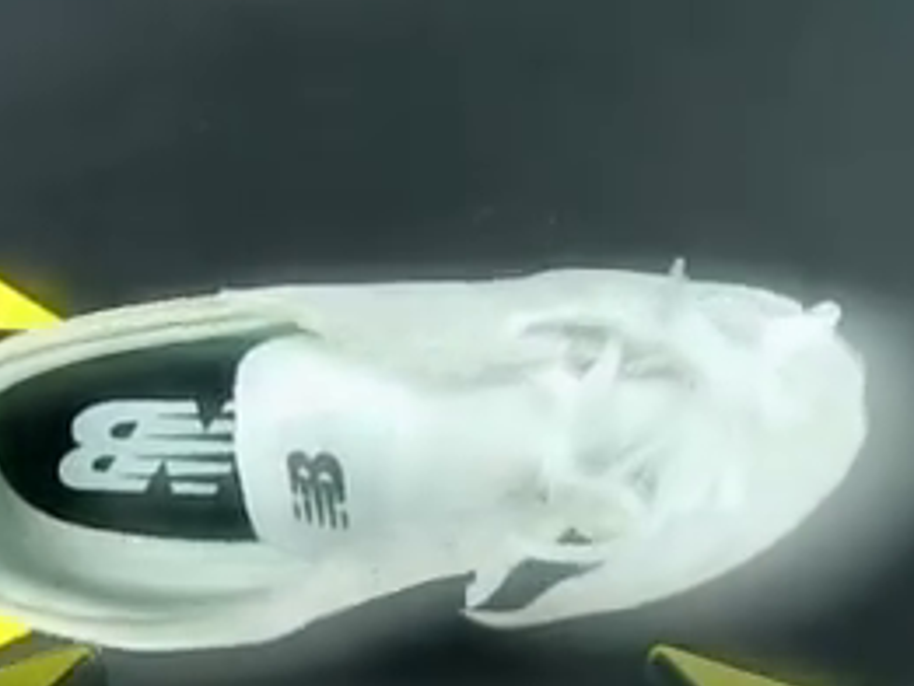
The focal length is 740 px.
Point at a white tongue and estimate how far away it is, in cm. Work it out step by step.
Location: (365, 456)
Endpoints: (237, 438), (533, 470)
Span in pixels = √((533 - 237)² + (470 - 438)²) = 298 px
Actual span ≈ 6.5 cm
Depth = focal length · actual span / span in pixels = 740 · 6.5 / 298 = 16.1 cm
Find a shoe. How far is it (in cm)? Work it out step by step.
Location: (264, 498)
Endpoints: (337, 288), (360, 602)
Span in pixels = √((360 - 337)² + (602 - 288)²) = 315 px
Actual span ≈ 7.3 cm
Depth = focal length · actual span / span in pixels = 740 · 7.3 / 315 = 17.1 cm
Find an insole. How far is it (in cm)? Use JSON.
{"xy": [117, 439], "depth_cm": 18.8}
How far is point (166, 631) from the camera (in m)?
0.159
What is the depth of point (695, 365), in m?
0.164
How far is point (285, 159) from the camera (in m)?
0.248
